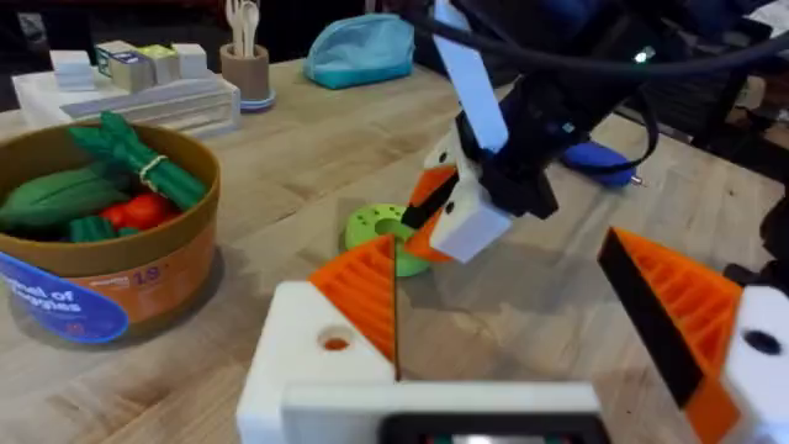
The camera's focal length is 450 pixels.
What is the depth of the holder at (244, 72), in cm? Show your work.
True size ~ 5.5 cm
Edge pixels: (222, 71), (268, 71)
Size in the image = 268 - 222 = 46 px
Depth = focal length * true size / size in the image = 450 * 5.5 / 46 = 53.8 cm
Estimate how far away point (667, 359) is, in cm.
12.6
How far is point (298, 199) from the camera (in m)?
0.464
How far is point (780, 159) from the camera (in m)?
1.552
